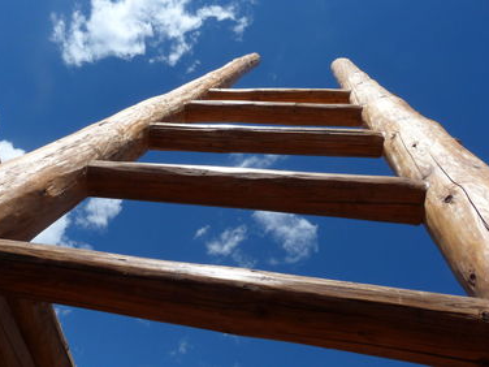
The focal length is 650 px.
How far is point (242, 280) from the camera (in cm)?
64.1
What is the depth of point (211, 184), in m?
0.86
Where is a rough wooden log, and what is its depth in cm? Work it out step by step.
Position in the image: (262, 190)
Edges: (87, 177), (423, 201)
Span in pixels = √((423 - 87)² + (201 - 177)²) = 337 px
Physical span ≈ 44.0 cm
Depth = focal length × physical span / span in pixels = 650 × 44.0 / 337 = 84.9 cm
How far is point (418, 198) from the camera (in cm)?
83.3
